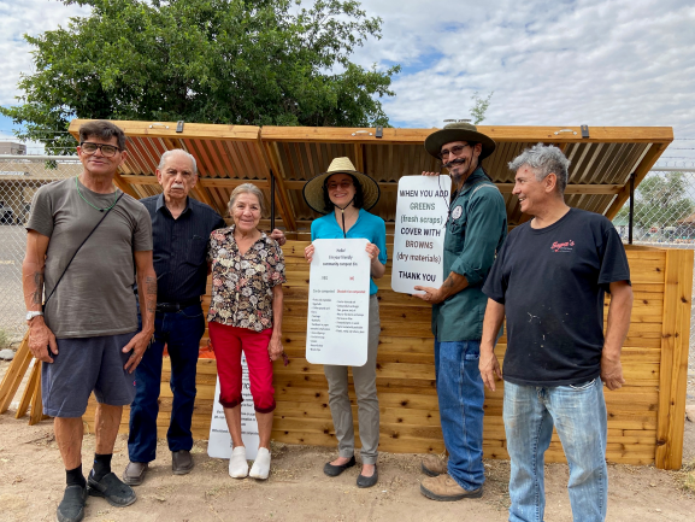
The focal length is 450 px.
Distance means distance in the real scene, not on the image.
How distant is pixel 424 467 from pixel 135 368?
2.27 m

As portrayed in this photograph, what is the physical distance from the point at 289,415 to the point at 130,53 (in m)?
10.7

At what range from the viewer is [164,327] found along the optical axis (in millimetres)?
3265

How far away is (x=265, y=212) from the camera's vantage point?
514cm

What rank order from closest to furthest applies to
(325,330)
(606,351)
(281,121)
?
(606,351) < (325,330) < (281,121)

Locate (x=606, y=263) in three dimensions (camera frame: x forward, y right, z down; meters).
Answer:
(2.09, 1.21, 0.01)

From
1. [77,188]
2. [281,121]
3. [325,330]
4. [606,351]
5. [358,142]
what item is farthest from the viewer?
[281,121]

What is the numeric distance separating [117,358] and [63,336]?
345 millimetres

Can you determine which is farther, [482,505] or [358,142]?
[358,142]

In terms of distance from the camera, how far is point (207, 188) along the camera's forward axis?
5.00m

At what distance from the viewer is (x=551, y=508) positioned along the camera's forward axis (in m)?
3.09

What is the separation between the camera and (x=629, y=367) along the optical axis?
3666 millimetres

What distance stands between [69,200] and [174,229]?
0.72 metres

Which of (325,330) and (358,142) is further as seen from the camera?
(358,142)

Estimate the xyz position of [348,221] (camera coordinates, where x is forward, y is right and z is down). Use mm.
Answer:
(3384, 9, -299)

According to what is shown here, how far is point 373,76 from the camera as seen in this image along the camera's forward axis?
14.3 meters

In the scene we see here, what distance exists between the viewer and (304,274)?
3.86m

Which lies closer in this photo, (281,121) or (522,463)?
(522,463)

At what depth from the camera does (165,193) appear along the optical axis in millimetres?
3318

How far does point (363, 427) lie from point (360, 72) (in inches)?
510

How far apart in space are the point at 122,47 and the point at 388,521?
1240 centimetres

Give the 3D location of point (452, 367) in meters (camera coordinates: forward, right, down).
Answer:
(3.02, 0.71, 0.71)

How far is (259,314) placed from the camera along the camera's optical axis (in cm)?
328
